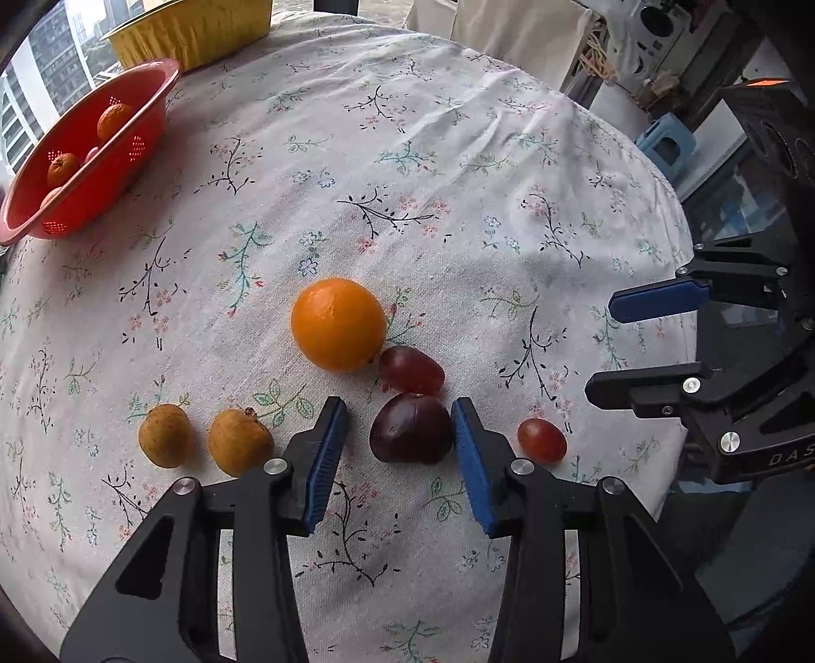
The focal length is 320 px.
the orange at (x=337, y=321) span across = 34 millimeters
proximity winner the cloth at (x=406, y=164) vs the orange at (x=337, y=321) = the orange
